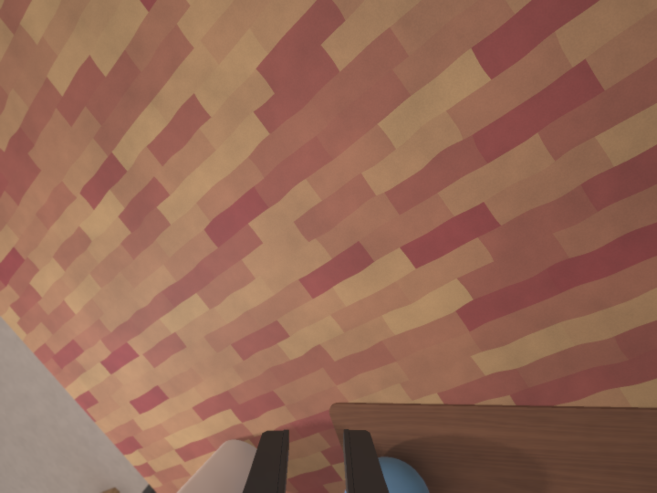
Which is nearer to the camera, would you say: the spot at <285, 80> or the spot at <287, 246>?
spot at <285, 80>
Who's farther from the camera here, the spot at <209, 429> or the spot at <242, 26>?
spot at <209, 429>
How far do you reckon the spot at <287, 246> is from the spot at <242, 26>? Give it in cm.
14.1
